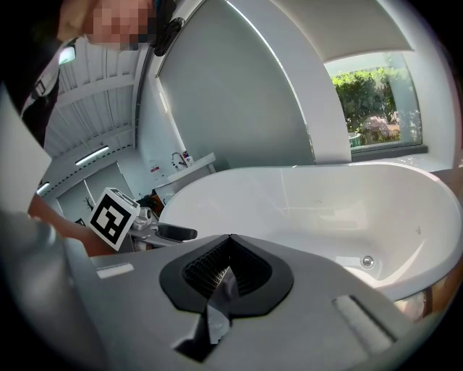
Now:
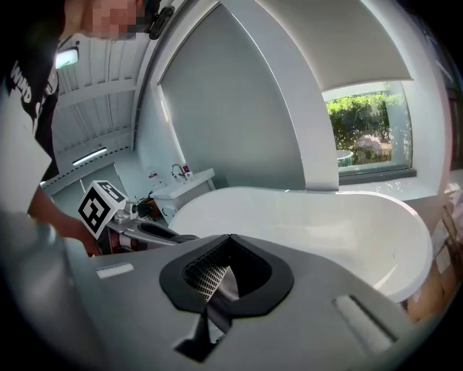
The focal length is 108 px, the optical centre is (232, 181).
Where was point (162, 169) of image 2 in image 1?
[164, 162]
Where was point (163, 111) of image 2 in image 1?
[162, 103]
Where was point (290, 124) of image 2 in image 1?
[292, 98]
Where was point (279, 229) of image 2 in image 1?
[287, 212]
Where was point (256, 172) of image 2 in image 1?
[259, 154]
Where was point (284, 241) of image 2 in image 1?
[293, 226]
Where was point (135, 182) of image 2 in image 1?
[139, 180]
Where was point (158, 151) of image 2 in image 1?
[158, 143]
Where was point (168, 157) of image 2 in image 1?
[168, 148]
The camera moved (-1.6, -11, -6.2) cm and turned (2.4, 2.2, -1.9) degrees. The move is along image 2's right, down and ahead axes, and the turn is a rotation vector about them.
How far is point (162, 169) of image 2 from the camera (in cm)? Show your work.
Same point in image 1: (164, 162)
Lens distortion: too large to triangulate
Depth by eye ≈ 205.0 cm
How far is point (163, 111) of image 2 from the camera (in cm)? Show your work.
Same point in image 1: (162, 103)
Lens distortion: too large to triangulate
Depth by eye ≈ 138.3 cm
